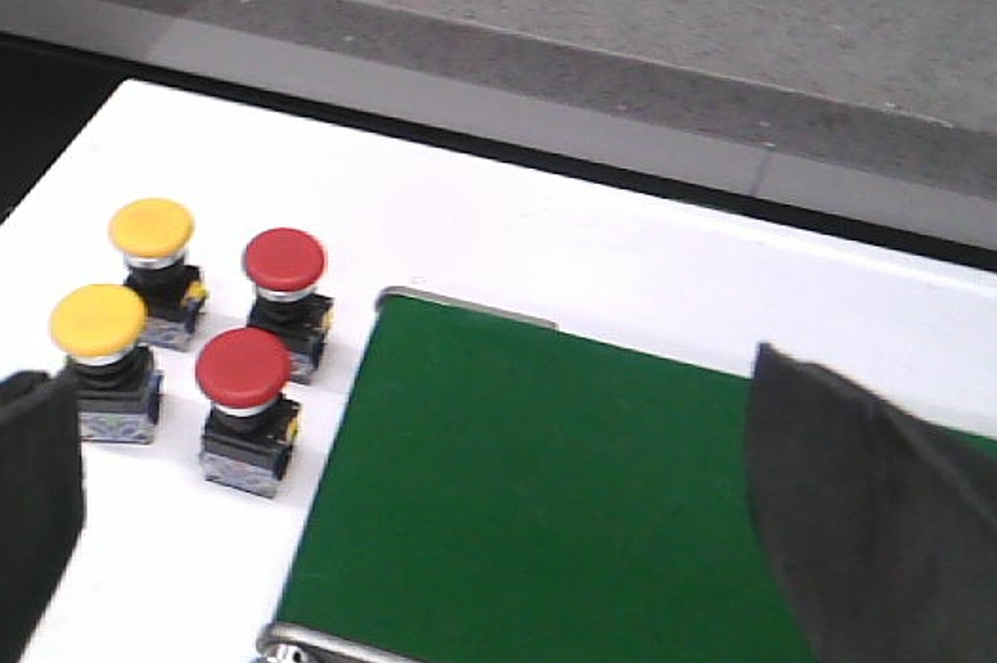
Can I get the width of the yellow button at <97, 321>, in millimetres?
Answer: 37
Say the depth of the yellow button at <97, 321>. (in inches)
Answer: 15.0
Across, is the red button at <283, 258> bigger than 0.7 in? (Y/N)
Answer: Y
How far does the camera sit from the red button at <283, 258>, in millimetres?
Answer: 415
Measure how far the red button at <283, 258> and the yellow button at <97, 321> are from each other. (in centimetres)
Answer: 8.2
